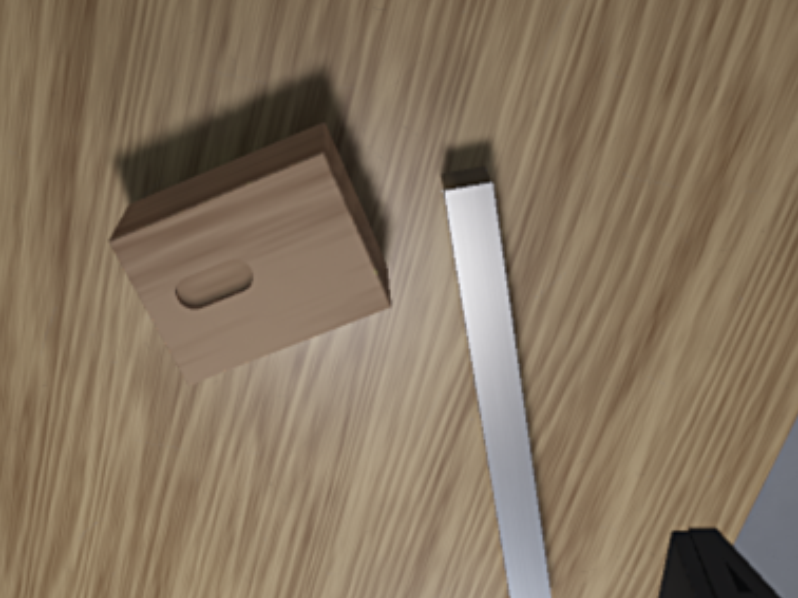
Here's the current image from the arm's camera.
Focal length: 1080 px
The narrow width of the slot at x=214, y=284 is 12 mm.
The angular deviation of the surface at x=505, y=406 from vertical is 90°.
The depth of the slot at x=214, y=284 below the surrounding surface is 3 mm.
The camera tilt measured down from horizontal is 66°.
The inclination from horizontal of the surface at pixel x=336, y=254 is 0°.
